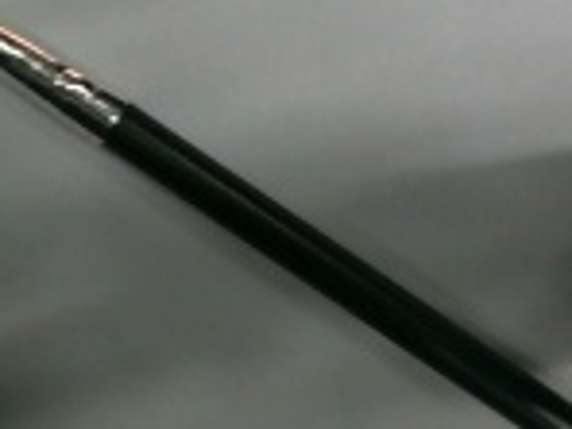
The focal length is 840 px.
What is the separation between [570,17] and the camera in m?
0.100

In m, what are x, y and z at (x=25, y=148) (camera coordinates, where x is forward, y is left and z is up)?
(0.096, 0.031, 0.008)

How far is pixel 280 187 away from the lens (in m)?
0.099

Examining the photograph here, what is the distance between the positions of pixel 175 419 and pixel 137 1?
1.96 inches

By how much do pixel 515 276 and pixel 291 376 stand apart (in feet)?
0.095

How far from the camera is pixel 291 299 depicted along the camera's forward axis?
10.1cm

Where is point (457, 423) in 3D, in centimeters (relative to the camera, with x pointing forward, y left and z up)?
(10.5, -2.0, -2.5)

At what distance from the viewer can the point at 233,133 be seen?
0.098 meters

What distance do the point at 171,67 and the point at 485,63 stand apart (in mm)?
36

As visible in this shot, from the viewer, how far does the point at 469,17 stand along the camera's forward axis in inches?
3.91

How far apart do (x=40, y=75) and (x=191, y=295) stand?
31 mm

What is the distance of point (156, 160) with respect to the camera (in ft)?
0.319

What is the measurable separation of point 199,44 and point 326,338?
3.8 centimetres

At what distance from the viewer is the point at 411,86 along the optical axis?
100 millimetres

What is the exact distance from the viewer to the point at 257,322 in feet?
0.331

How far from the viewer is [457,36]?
0.326ft

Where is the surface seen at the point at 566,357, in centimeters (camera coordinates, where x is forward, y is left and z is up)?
(10.5, -3.3, -1.7)
